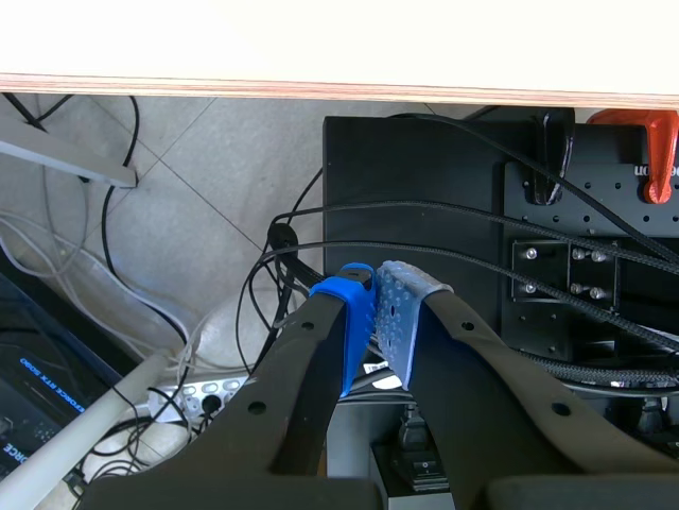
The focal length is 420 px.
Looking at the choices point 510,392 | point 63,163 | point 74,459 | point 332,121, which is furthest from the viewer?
point 63,163

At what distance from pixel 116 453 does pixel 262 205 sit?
572 millimetres

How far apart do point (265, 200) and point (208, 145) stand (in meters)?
0.15

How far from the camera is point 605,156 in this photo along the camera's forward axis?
1.253ft

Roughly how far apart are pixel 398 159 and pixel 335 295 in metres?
0.29

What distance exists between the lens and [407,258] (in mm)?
379

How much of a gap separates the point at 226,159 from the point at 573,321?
2.235 feet

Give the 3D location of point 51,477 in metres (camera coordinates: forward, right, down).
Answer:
(0.421, -0.297, 0.218)

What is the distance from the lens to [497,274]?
1.278 ft

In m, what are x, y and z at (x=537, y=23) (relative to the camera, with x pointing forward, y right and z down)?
(0.134, 0.063, -0.078)

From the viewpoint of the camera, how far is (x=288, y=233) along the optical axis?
0.47 meters

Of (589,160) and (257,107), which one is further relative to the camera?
(257,107)

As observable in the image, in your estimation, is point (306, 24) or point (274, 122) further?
point (274, 122)

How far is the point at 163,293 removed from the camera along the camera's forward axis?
33.16 inches

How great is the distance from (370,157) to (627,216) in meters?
0.25

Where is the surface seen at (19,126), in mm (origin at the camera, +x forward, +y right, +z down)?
(478, -374, -159)

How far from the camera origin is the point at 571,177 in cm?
37.8

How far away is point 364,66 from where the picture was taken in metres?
0.13

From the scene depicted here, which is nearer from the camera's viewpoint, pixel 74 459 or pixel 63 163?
pixel 74 459

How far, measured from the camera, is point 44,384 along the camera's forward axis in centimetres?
65.0

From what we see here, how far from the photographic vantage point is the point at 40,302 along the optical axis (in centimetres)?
75.2

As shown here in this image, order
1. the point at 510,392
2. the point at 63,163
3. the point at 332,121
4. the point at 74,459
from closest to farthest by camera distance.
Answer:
the point at 510,392, the point at 332,121, the point at 74,459, the point at 63,163

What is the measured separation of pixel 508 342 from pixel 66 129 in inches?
34.08
